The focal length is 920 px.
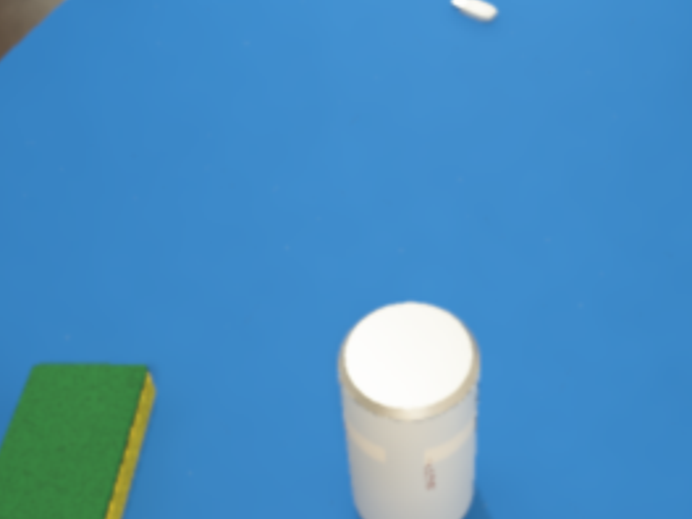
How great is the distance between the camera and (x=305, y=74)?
791 mm

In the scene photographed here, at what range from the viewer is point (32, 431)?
0.541 meters

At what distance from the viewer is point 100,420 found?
21.31 inches

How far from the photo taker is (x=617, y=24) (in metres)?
0.816

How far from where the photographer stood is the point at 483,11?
828 millimetres

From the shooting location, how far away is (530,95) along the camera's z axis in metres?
0.753

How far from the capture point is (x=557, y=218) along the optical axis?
2.151 ft

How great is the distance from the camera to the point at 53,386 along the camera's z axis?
55.9 cm
